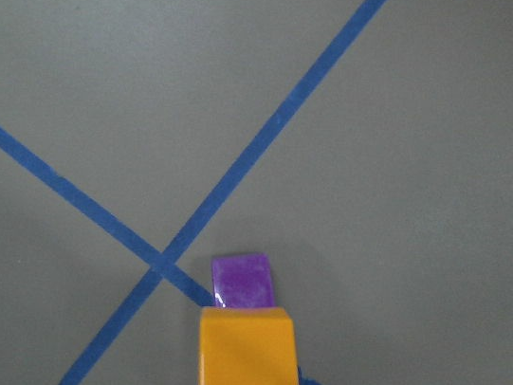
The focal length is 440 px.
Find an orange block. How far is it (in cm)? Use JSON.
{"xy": [248, 371], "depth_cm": 15.2}
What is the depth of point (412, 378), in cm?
24.8
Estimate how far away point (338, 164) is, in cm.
25.5
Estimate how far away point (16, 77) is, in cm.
26.6
